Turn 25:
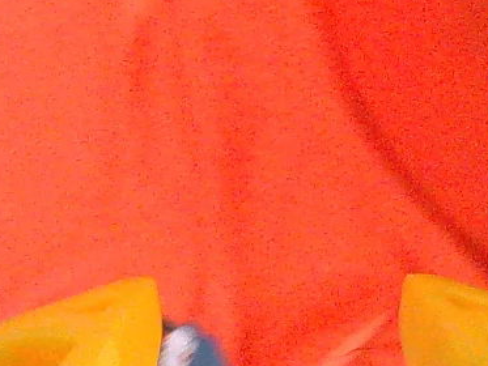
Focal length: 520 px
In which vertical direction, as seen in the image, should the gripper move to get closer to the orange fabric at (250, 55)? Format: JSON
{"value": "up"}
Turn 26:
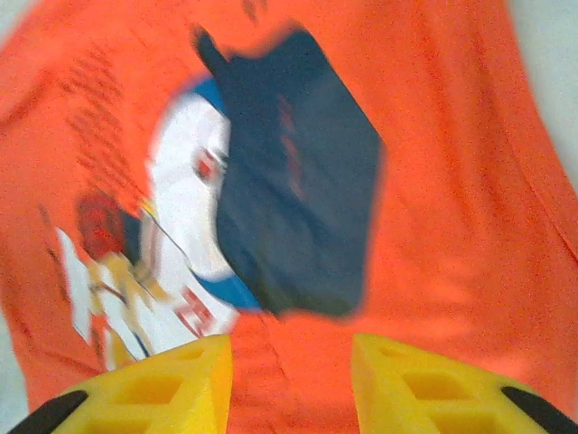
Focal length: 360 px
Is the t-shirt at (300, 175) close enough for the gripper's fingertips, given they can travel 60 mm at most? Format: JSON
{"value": false}
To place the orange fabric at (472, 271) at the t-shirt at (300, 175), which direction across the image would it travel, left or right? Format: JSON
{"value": "left"}
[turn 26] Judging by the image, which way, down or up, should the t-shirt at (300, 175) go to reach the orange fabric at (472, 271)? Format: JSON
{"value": "down"}
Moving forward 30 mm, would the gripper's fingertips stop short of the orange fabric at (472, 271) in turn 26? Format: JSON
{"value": true}
